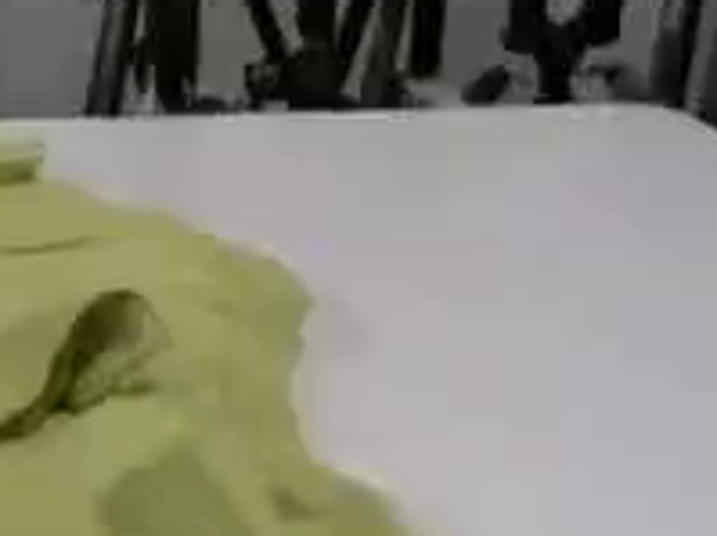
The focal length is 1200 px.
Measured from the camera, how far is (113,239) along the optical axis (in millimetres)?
439

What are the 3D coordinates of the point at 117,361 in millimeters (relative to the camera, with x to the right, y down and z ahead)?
(-65, 25, 317)

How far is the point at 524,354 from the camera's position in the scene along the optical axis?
1.233ft

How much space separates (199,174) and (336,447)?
24.7 centimetres

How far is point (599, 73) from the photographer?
4.860 ft

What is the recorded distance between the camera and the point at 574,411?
344 millimetres

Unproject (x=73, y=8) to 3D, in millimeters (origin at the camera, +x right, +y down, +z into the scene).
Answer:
(-368, -334, 1540)

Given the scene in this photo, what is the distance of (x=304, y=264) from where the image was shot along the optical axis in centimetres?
43.9

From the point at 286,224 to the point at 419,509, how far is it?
0.21m

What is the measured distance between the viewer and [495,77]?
138.8 cm

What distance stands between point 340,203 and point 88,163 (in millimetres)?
122

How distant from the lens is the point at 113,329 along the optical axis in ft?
1.05

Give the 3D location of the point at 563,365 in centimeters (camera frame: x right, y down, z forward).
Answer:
(5.9, 3.0, 37.2)

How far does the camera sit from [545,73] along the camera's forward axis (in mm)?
1385

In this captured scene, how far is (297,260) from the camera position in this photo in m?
0.44
